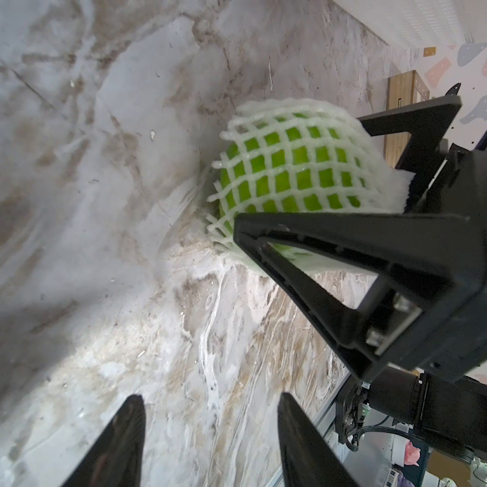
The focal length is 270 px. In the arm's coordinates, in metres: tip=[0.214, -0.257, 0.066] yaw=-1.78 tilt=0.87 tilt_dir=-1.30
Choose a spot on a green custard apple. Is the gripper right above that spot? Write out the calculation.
Green custard apple: pixel (293, 177)
Spot straight below the gripper: (133, 357)
Error right in the picture ~ 0.053 m
Error up in the picture ~ 0.079 m
Picture right, in the arm's axes = (cos(yaw), sin(yaw)) = (cos(-1.78), sin(-1.78)) = (-0.208, -0.978)
Picture up, in the arm's axes = (-sin(yaw), cos(yaw)) = (0.978, -0.208)
Move = error right * picture right + error up * picture up = 0.053 * (-0.208, -0.978) + 0.079 * (0.978, -0.208) = (0.066, -0.068) m
New position = tip + move = (0.214, -0.257) + (0.066, -0.068) = (0.280, -0.325) m
Length of the move = sqrt(0.066**2 + (-0.068)**2) = 0.095 m
Lined up (within 0.02 m)? 0.095 >= 0.02, so no
